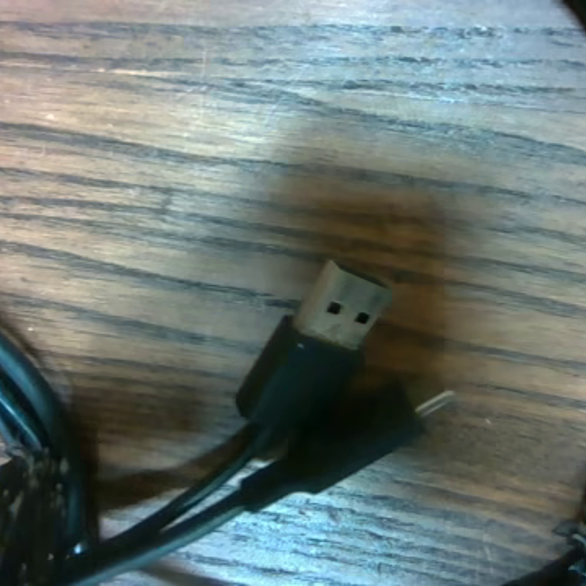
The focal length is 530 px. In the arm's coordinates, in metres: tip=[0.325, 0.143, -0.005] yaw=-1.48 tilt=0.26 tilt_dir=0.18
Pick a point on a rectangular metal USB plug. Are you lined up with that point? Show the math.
Rectangular metal USB plug: pixel (339, 310)
Where the gripper would land: (334, 484)
Error right in the image ≈ 0.001 m
Error up in the image ≈ 0.032 m
Image right, in the arm's axes = (cos(yaw), sin(yaw)) = (cos(-1.48), sin(-1.48)) = (0.091, -0.996)
Image up, in the arm's axes = (-sin(yaw), cos(yaw)) = (0.996, 0.091)
Move = error right * image right + error up * image up = 0.001 * (0.091, -0.996) + 0.032 * (0.996, 0.091) = (0.032, 0.002) m
Target = tip + move = (0.325, 0.143) + (0.032, 0.002) = (0.357, 0.145) m
Length of the move = sqrt(0.032^2 + 0.002^2) = 0.032 m
Lined up (within 0.02 m)? 0.032 >= 0.02, so no
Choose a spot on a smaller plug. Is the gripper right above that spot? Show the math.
Smaller plug: pixel (425, 406)
Where the gripper would land: (334, 484)
Error right in the image ≈ 0.016 m
Error up in the image ≈ 0.014 m
Image right, in the arm's axes = (cos(yaw), sin(yaw)) = (cos(-1.48), sin(-1.48)) = (0.091, -0.996)
Image up, in the arm's axes = (-sin(yaw), cos(yaw)) = (0.996, 0.091)
Move = error right * image right + error up * image up = 0.016 * (0.091, -0.996) + 0.014 * (0.996, 0.091) = (0.015, -0.015) m
Target = tip + move = (0.325, 0.143) + (0.015, -0.015) = (0.340, 0.128) m
Length of the move = sqrt(0.015^2 + (-0.015)^2) = 0.021 m
Lined up (within 0.02 m)? 0.021 >= 0.02, so no
